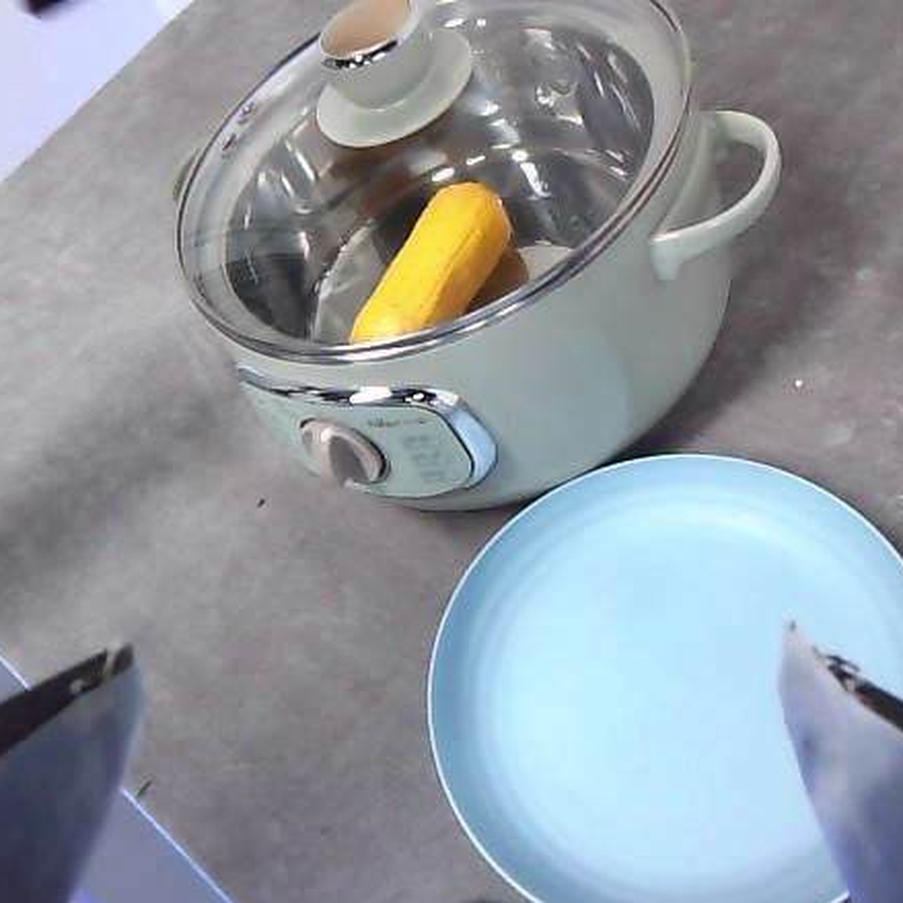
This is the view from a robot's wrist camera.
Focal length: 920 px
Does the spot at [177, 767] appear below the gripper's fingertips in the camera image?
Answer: yes
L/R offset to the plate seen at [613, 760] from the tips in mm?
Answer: 59 right
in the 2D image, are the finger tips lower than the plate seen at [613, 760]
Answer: no
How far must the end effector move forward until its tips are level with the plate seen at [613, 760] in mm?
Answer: 192
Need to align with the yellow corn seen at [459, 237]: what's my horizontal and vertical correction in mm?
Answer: 4 left; 24 up
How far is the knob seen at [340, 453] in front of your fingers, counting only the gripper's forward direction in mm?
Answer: 258
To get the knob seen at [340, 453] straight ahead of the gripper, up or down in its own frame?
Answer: down
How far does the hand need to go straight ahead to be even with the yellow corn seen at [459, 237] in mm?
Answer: 346
